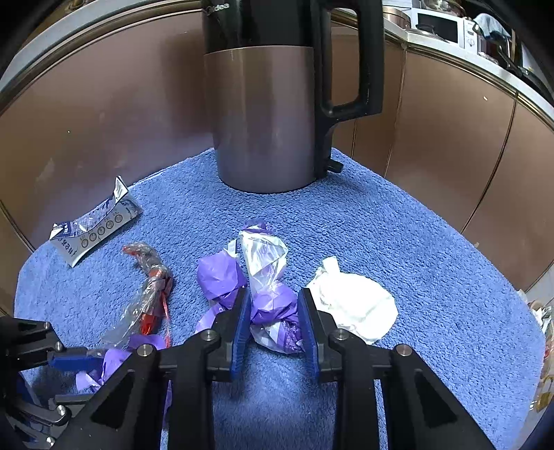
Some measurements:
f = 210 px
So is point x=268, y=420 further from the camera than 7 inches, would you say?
No

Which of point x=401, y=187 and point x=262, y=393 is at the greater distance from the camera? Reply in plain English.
Point x=401, y=187 is farther.

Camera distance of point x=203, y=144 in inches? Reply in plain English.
Maybe 13.3 inches.

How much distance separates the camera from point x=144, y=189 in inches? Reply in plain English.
Roughly 10.7 inches.

